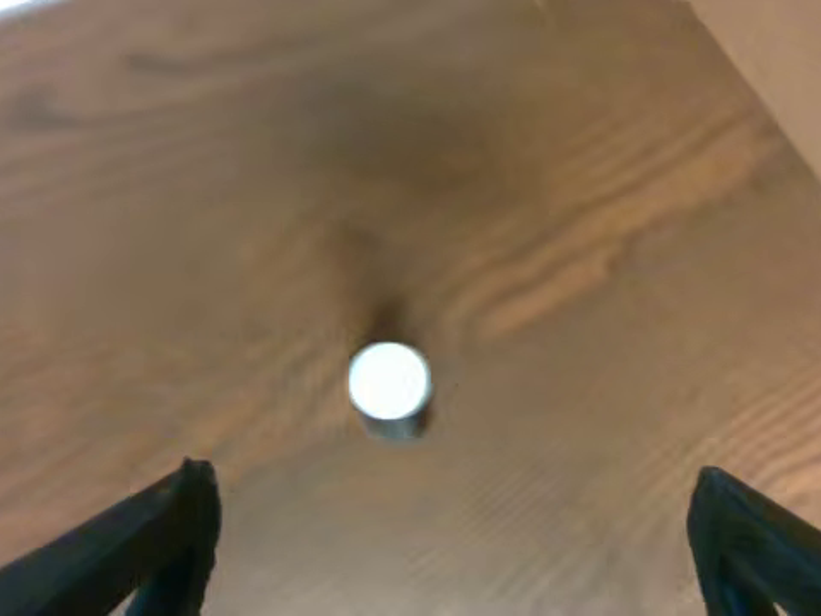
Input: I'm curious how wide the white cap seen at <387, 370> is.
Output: About 3.4 centimeters, judging by the image.
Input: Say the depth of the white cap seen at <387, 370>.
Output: About 23.2 centimeters from the camera.
